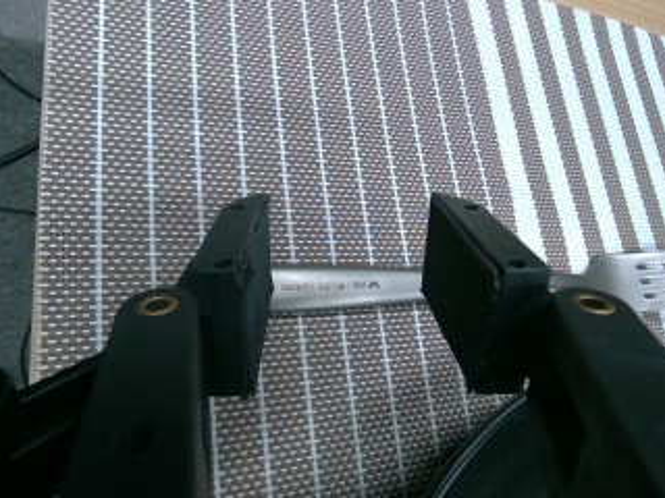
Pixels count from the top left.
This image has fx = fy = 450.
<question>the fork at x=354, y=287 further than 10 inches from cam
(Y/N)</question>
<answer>N.</answer>
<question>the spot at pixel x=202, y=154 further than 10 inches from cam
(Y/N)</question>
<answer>N.</answer>
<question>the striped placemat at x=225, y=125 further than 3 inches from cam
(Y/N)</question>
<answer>Y.</answer>
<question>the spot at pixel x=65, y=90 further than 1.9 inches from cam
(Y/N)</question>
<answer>Y.</answer>
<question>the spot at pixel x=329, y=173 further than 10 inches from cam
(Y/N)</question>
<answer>N.</answer>
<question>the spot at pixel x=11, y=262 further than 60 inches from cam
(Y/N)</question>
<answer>N.</answer>
